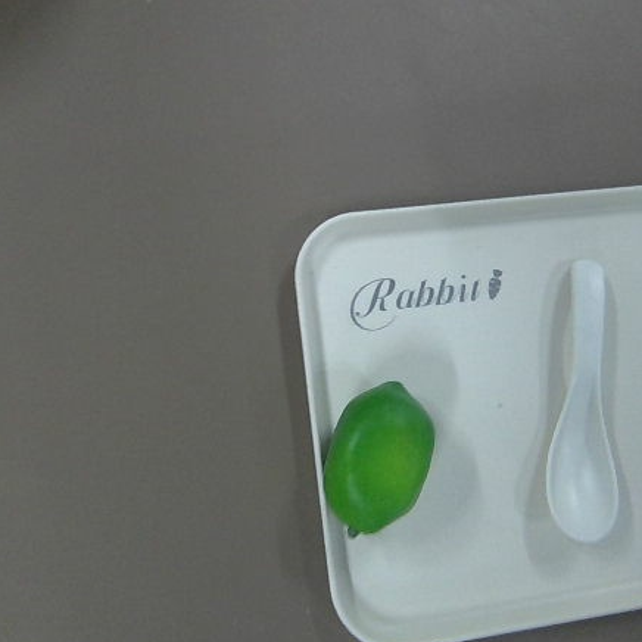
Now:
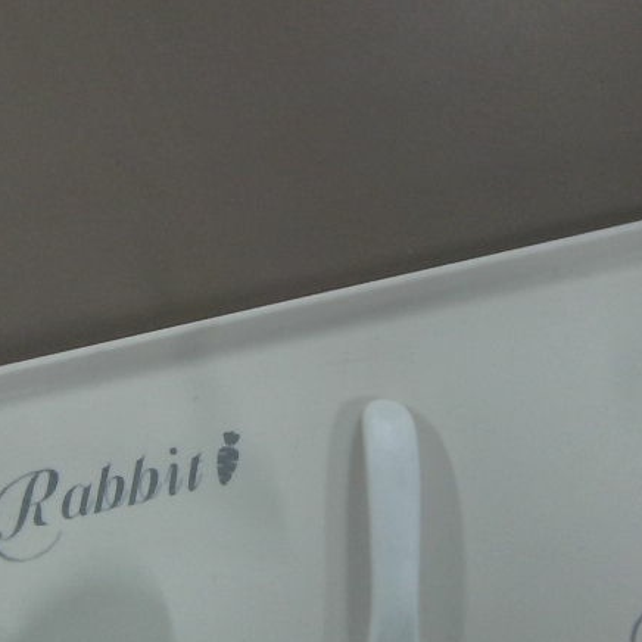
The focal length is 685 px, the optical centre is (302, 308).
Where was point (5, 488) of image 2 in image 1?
[363, 286]
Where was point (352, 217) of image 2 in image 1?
[569, 155]
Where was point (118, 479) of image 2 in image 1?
[430, 289]
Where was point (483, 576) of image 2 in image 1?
[634, 367]
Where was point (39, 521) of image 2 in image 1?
[382, 308]
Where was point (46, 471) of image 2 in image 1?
[388, 279]
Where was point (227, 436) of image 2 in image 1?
[495, 271]
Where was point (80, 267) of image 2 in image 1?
[411, 162]
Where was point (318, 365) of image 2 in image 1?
[548, 237]
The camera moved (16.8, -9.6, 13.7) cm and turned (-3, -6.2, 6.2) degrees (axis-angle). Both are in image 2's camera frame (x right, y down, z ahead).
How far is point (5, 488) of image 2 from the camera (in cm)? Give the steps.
In image 1: (363, 286)
Lens distortion: small
Corrected for the turn = (363, 286) rotated by (3, 6.2, -6.2) degrees = (434, 239)
Parallax in x = 434 - 5 = 429 px
Pixels from centre = 434 - 302 = 132 px
Depth = (focal length × move right - pixels from centre × move ahead) / parallax = (685 × 16.8 - 132 × 13.7) / 429 = (11508 - 1808.4) / 429 = 9699.6 / 429 = 22.6 cm
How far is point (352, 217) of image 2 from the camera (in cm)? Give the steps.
In image 1: (569, 155)
Lens distortion: small
Corrected for the turn = (569, 155) rotated by (3, 6.2, -6.2) degrees = (641, 74)
Parallax in x = 641 - 352 = 289 px
Pixels from centre = 641 - 302 = 339 px
Depth = (focal length × move right - pixels from centre × move ahead) / parallax = (685 × 16.8 - 339 × 13.7) / 289 = (11508 - 4644.3) / 289 = 6863.7 / 289 = 23.7 cm
